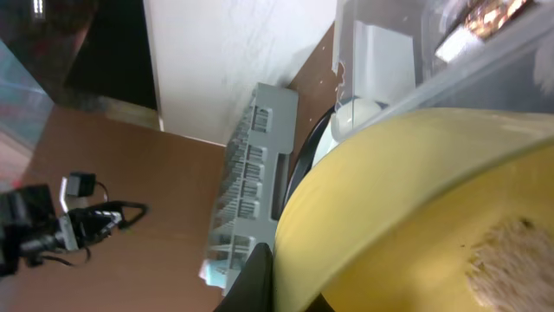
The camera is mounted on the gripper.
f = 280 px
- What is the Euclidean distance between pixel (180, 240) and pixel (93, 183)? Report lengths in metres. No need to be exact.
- 0.65 metres
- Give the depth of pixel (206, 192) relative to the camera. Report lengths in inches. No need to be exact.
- 47 inches
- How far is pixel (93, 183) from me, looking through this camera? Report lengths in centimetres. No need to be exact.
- 52 centimetres
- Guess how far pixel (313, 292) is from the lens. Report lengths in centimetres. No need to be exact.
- 6 centimetres
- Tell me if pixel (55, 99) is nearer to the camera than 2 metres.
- yep
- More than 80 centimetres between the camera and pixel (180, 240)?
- yep
